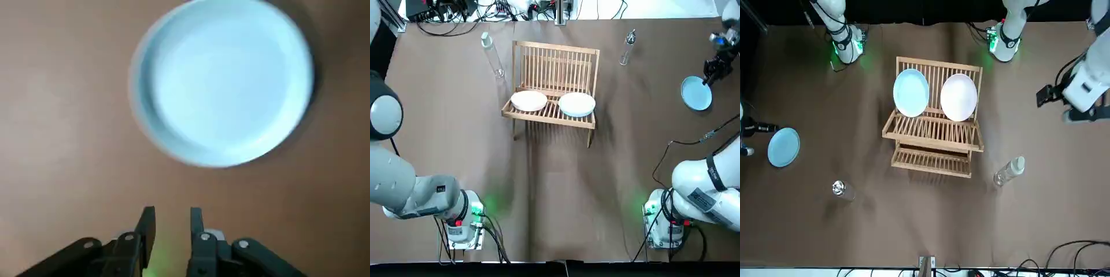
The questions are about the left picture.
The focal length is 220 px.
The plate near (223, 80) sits 153 millimetres from the gripper's fingertips.
